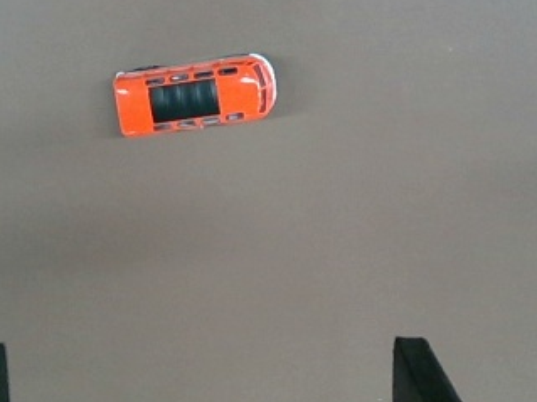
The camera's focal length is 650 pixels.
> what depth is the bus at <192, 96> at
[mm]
Around 482 millimeters
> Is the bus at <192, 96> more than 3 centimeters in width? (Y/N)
Y
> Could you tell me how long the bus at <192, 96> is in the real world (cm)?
Around 12.0 centimeters
